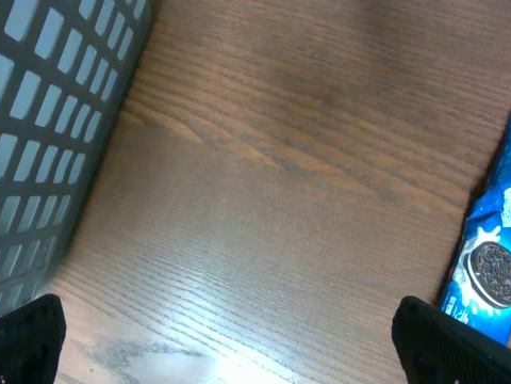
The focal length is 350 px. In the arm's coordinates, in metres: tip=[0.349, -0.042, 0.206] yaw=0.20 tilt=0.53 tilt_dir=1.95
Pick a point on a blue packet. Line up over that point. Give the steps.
Blue packet: at (508, 224)
Going straight down, the gripper lands at: (250, 245)
Offset right in the picture ≈ 0.197 m
Offset up in the picture ≈ 0.022 m
Picture right, in the arm's axes = (cos(yaw), sin(yaw)) = (cos(0.20), sin(0.20)) = (0.980, 0.199)
Picture up, in the arm's axes = (-sin(yaw), cos(yaw)) = (-0.199, 0.980)
Move = offset right × picture right + offset up × picture up = 0.197 × (0.980, 0.199) + 0.022 × (-0.199, 0.980) = (0.189, 0.061) m
Target = tip + move = (0.349, -0.042) + (0.189, 0.061) = (0.538, 0.019) m
Length of the move = √(0.189² + 0.061²) = 0.199 m
Lined up already (within 0.02 m)? 0.199 ≥ 0.02, so no
